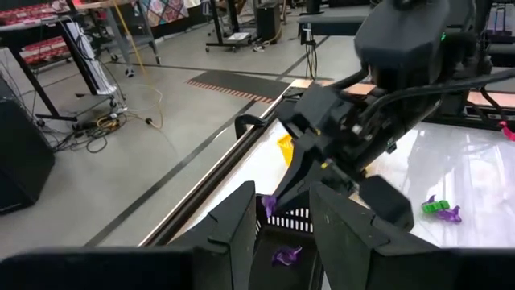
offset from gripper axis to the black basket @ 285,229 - right: 2.5 centimeters, down: 18.1 centimeters
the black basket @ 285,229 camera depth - 37.0 centimeters
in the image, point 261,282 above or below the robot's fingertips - below
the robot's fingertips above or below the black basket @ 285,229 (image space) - above
